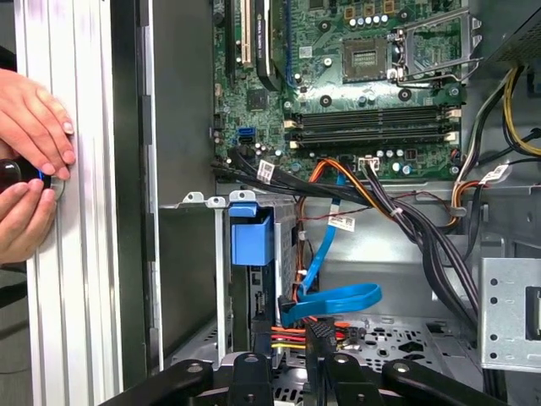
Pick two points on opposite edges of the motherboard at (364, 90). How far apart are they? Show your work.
True size ≈ 24.8 cm
Edges: (214, 90), (464, 90)
Size in the image = 464 - 214 = 250 px
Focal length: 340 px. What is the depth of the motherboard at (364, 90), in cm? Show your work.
Distance from the camera = focal length × true size / size in the image = 340 × 24.8 / 250 = 33.7 cm
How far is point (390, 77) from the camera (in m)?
0.322
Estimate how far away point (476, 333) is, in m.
0.210
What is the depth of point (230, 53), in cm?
35.5
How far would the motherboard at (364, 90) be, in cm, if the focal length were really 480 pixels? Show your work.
Distance from the camera = focal length × true size / size in the image = 480 × 24.8 / 250 = 47.6 cm
